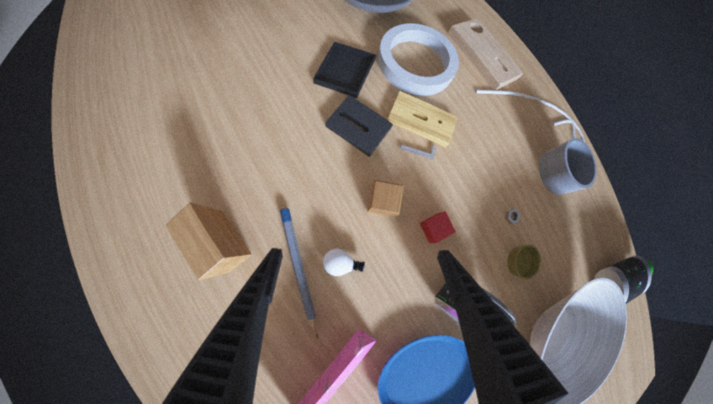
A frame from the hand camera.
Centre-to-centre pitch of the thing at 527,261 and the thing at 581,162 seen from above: 5.4 inches
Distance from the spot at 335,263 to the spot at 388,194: 3.3 inches
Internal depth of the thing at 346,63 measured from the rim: 0.4 inches
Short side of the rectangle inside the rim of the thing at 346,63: 2.1 inches
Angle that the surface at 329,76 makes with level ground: 0°
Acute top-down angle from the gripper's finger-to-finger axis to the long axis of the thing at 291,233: 75°
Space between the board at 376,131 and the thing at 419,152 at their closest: 0.8 inches
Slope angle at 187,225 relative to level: 0°
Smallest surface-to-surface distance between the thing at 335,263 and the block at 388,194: 1.9 inches
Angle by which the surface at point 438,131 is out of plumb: 90°
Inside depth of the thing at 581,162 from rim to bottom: 2.0 inches
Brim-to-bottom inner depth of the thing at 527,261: 0.6 inches
